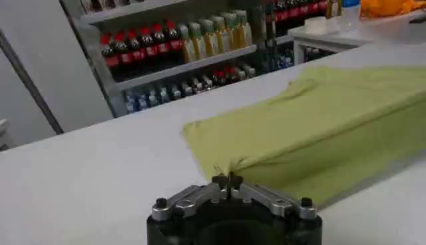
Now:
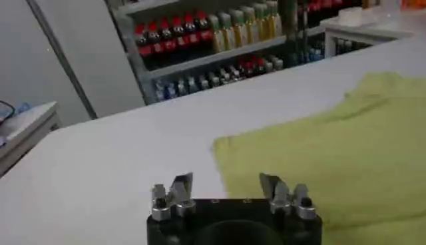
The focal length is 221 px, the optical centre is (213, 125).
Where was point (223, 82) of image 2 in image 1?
[196, 92]
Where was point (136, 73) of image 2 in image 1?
[103, 85]
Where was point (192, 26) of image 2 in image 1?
[161, 36]
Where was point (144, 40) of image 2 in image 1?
[110, 50]
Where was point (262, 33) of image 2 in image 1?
[233, 42]
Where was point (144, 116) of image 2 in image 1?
[104, 132]
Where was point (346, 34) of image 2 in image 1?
[312, 42]
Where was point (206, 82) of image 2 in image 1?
[179, 92]
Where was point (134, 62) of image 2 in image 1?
[99, 73]
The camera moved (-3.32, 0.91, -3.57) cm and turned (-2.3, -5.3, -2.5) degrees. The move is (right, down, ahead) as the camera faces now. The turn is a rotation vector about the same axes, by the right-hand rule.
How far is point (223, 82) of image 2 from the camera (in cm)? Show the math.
In image 1: (196, 92)
Lens distortion: small
Without the rotation = (196, 92) rotated by (2.3, 5.3, 2.5) degrees = (218, 83)
Parallax in x = 218 - 223 = -5 px, too small to triangulate
Depth ≈ 142.6 cm
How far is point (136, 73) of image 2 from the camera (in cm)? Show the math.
In image 1: (103, 85)
Lens distortion: small
Without the rotation = (103, 85) rotated by (2.3, 5.3, 2.5) degrees = (129, 73)
Parallax in x = 129 - 136 = -7 px, too small to triangulate
Depth ≈ 121.8 cm
